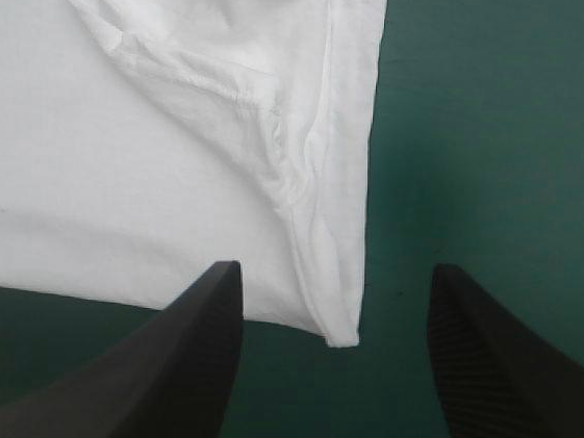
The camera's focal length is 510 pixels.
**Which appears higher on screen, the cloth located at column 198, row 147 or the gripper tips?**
the cloth located at column 198, row 147

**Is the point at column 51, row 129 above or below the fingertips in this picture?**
above

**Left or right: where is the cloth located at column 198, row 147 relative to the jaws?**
left

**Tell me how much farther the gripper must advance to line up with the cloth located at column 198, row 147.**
6.6 inches

